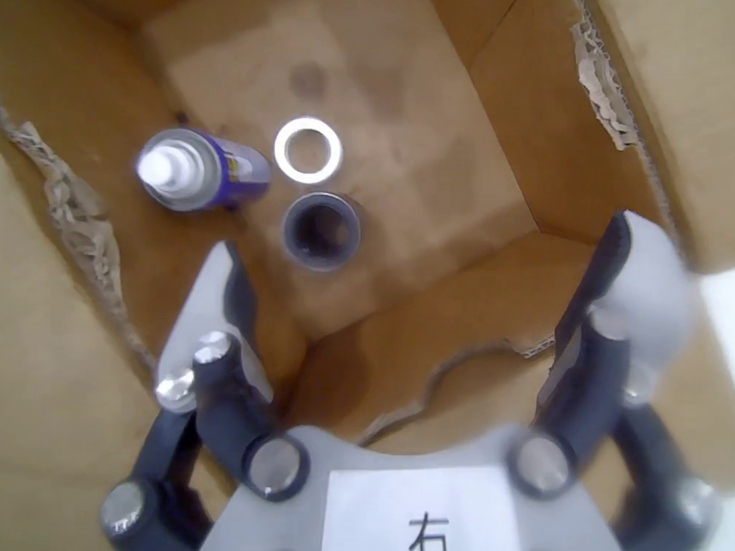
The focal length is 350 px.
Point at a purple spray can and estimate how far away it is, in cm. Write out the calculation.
Position in the image: (202, 169)
Edges: (191, 212), (213, 137)
Size in pixels = sqrt((213 - 191)^2 + (212 - 137)^2) = 78 px
True size ≈ 4.4 cm
Distance from the camera = focal length * true size / size in pixels = 350 * 4.4 / 78 = 19.7 cm
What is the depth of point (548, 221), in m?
0.27
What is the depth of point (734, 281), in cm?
33.3
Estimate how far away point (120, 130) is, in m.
0.20
